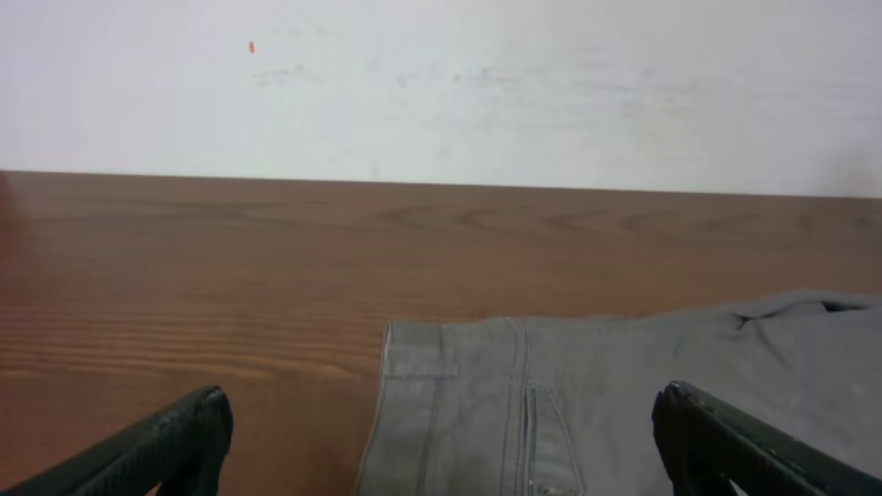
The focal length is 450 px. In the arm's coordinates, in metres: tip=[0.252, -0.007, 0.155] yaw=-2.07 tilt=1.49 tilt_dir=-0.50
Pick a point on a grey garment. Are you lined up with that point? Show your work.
Grey garment: at (516, 400)
Spot straight below the gripper: below the image
Gap right in the image ~ 0.061 m
Gap up in the image ~ 0.145 m
Image right, in the arm's axes = (cos(yaw), sin(yaw)) = (cos(-2.07), sin(-2.07)) = (-0.479, -0.878)
Image up, in the arm's axes = (-sin(yaw), cos(yaw)) = (0.878, -0.479)
Move = gap right * image right + gap up * image up = 0.061 * (-0.479, -0.878) + 0.145 * (0.878, -0.479) = (0.098, -0.123) m
New position = tip + move = (0.252, -0.007) + (0.098, -0.123) = (0.350, -0.130) m
Distance to move = sqrt(0.098**2 + (-0.123)**2) = 0.157 m
Lined up (within 0.02 m)? 0.157 >= 0.02, so no
